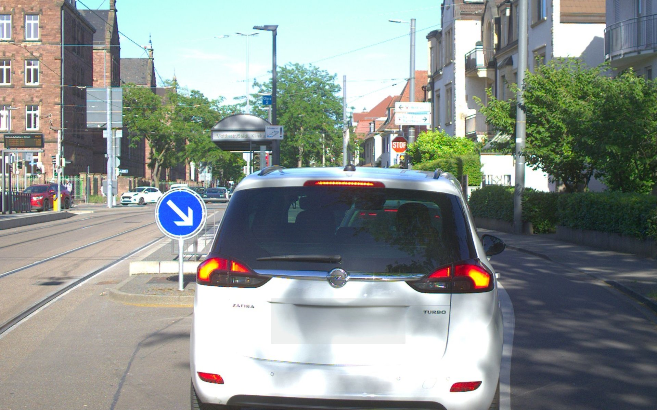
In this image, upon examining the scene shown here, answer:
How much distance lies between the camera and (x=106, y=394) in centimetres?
853

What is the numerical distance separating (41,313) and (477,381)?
8.80 meters

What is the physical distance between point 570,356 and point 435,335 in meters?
5.06

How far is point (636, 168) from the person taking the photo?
94.2 ft

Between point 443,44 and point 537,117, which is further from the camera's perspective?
point 443,44

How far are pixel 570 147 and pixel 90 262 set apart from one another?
55.8 feet

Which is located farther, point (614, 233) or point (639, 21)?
point (639, 21)

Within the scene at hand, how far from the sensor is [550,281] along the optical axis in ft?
63.7

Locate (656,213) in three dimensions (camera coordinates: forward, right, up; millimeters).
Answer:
(23880, 6722, -257)

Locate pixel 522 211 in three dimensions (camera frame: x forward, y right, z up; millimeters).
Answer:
(36052, 6014, -323)

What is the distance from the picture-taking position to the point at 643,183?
94.8 ft

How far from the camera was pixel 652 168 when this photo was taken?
28.9m

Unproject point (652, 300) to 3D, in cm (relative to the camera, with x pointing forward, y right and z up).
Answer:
(1605, 446, -136)

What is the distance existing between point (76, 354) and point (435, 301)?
5.22 metres

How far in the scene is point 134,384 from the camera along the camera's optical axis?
898 cm

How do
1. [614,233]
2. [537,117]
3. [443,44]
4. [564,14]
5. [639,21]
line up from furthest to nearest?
[443,44] > [564,14] > [639,21] > [537,117] > [614,233]

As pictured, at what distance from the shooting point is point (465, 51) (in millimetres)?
67231

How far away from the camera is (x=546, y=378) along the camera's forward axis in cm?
965

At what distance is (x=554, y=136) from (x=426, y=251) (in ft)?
95.6

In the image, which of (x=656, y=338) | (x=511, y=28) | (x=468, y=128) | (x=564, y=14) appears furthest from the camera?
(x=468, y=128)

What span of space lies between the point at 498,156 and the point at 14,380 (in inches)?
1493

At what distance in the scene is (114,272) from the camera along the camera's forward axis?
19824 mm
